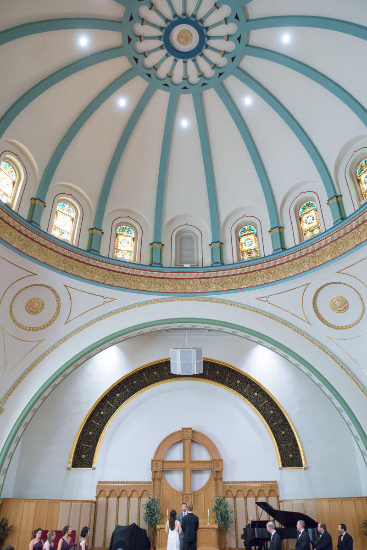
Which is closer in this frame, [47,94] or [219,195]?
[47,94]

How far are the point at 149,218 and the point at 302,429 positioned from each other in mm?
8421

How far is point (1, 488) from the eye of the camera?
33.4 feet

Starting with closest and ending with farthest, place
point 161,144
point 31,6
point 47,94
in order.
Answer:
point 31,6 → point 47,94 → point 161,144

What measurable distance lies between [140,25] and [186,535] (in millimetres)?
11777

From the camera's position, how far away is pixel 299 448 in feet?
42.3

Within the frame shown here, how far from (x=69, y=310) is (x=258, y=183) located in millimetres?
6899

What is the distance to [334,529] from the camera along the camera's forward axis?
11.8 m

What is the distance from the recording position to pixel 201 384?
14.2m

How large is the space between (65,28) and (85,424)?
449 inches

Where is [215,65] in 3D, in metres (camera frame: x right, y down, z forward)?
(0.91, -5.88, 11.40)

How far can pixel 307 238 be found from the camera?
11.4 metres

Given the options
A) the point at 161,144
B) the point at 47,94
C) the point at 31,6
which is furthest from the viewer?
the point at 161,144

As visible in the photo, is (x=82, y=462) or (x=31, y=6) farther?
(x=82, y=462)

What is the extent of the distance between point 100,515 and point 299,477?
20.6 feet

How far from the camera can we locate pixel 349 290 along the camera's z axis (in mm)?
10406

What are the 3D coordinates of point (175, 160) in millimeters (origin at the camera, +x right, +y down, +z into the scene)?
(-243, -3662, 13047)

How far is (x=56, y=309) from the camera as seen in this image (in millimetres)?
10992

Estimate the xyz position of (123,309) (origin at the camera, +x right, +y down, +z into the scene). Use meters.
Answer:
(-1.72, 0.98, 11.66)

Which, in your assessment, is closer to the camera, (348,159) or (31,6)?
(31,6)

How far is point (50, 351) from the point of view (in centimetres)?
1083

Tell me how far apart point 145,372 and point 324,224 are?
24.9 feet

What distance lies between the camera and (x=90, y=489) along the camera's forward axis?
1266cm
